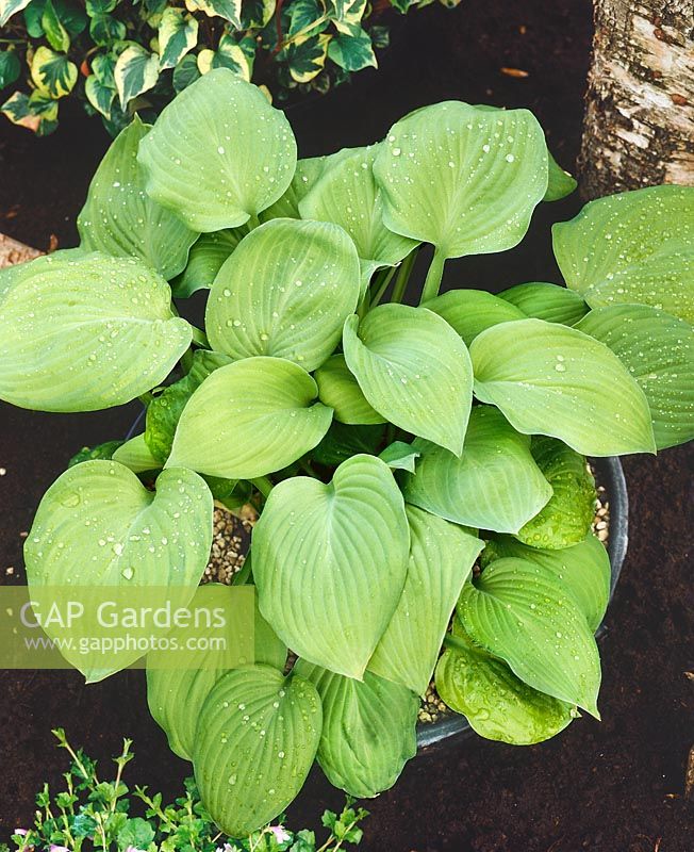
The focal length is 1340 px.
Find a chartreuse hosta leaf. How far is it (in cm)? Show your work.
Location: (333, 561)
Edges: (320, 664), (346, 461)
Size in the image = sqrt((346 - 320)**2 + (664 - 461)**2) = 205 px
Physical size ~ 13.8 cm
Distance from the camera = focal length * physical size / size in the image = 1340 * 13.8 / 205 = 90.2 cm
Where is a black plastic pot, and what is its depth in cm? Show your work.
Location: (615, 552)
Edges: (434, 750), (626, 484)
Size in the image = sqrt((626 - 434)**2 + (750 - 484)**2) = 328 px
Physical size ~ 28.0 cm
Distance from the camera = focal length * physical size / size in the image = 1340 * 28.0 / 328 = 114.4 cm
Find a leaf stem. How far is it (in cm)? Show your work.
Location: (433, 276)
Edges: (423, 304), (440, 247)
Size in the image = sqrt((440 - 423)**2 + (304 - 247)**2) = 59 px
Physical size ~ 4.6 cm
Distance from the camera = focal length * physical size / size in the image = 1340 * 4.6 / 59 = 104.5 cm
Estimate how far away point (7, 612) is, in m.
1.232
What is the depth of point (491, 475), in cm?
94.6
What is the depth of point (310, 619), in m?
0.903
